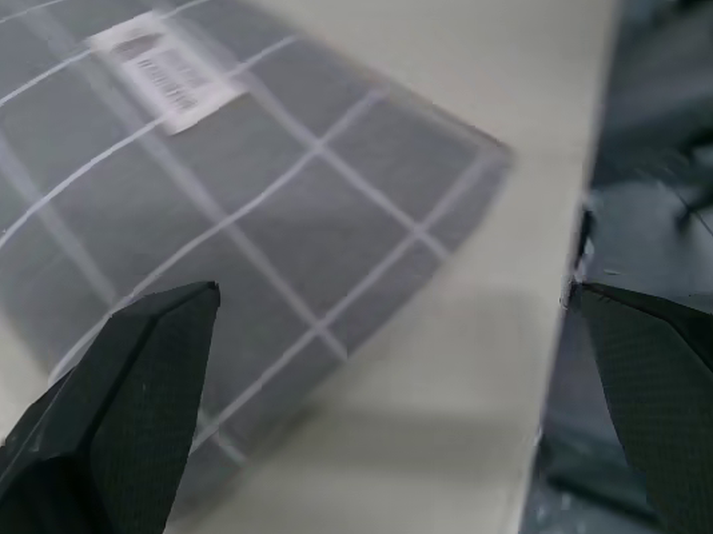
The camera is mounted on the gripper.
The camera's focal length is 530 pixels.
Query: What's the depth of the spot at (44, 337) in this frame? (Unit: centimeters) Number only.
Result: 12.8
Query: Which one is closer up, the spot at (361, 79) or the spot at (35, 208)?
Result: spot at (35, 208)
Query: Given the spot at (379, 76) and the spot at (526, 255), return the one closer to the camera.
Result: spot at (526, 255)
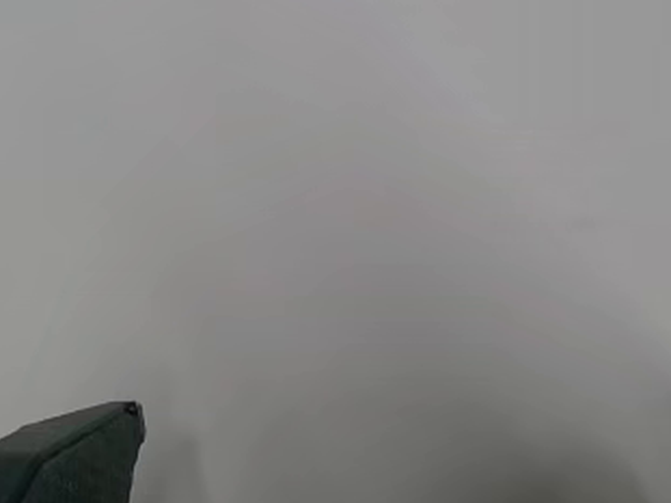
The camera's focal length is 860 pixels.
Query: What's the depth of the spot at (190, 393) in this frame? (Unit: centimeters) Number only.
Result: 11.8
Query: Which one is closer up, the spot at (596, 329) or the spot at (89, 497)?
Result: spot at (89, 497)
